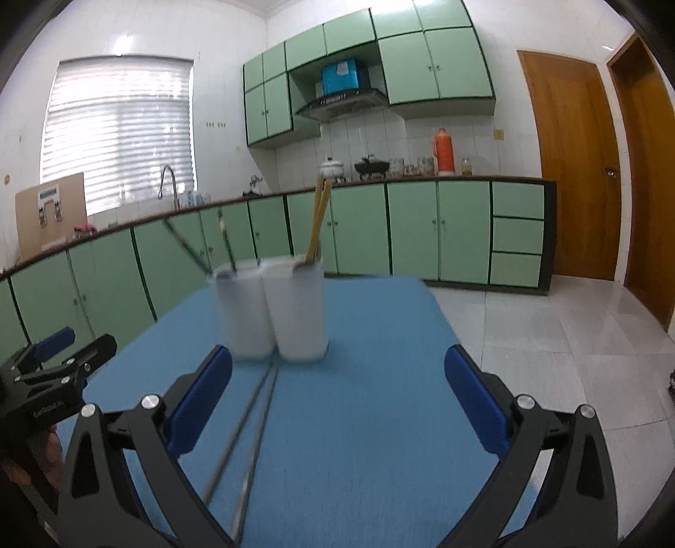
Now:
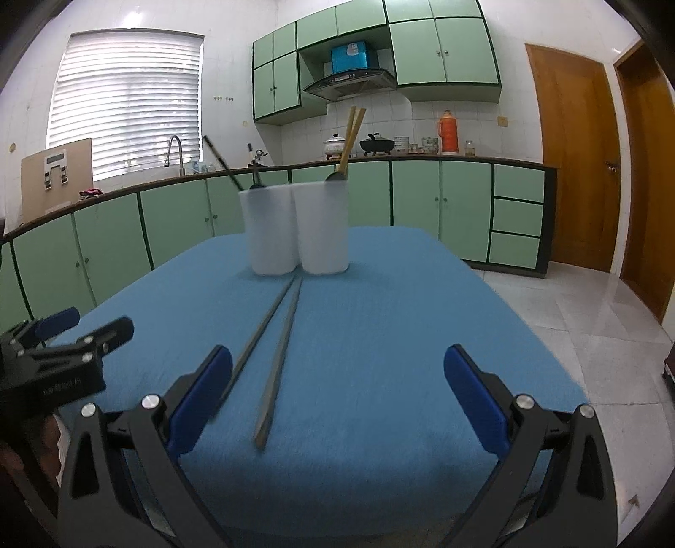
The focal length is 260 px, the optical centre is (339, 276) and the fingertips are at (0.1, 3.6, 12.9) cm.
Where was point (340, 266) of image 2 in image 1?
[318, 348]
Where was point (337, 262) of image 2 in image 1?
[314, 346]
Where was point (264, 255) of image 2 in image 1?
[240, 338]
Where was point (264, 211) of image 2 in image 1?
[236, 298]
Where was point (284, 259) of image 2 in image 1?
[261, 341]
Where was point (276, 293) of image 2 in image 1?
[251, 387]
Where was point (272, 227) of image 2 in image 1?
[244, 314]
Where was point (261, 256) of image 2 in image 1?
[237, 340]
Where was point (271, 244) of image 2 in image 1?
[245, 330]
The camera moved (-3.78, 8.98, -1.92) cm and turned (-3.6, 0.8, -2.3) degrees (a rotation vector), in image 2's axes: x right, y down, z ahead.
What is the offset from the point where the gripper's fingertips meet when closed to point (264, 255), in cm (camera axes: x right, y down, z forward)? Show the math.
Match in image 1: (240, 338)
Lens distortion: too large to triangulate
Estimated depth ≈ 35.3 cm
Right of the camera ≈ -10.5 cm
Down from the camera ≈ -3.0 cm
Offset = (right, down, depth) − fingertips = (-10.5, -3.0, 35.3) − (0.1, 3.6, 12.9) = (-10.6, -6.6, 22.4) cm
Between the fingers? no
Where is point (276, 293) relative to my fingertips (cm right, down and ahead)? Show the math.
Match in image 1: (251, 387)
Lens distortion: too large to triangulate
Estimated depth ≈ 30.3 cm
Right of the camera ≈ -7.5 cm
Down from the camera ≈ 2.0 cm
Offset = (right, down, depth) − fingertips = (-7.5, 2.0, 30.3) − (0.1, 3.6, 12.9) = (-7.6, -1.6, 17.4) cm
Between the fingers? no
